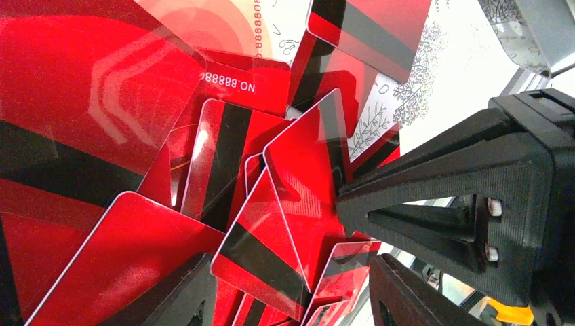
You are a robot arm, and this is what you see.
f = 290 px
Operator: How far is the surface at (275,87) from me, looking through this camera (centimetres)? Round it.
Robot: About 11cm
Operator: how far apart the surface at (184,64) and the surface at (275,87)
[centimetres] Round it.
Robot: About 3cm
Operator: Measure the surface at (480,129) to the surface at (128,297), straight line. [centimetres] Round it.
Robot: About 14cm
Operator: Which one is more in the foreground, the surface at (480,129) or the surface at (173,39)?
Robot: The surface at (173,39)
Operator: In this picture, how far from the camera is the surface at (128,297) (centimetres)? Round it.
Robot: About 8cm
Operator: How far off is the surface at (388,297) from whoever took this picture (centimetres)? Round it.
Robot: About 8cm
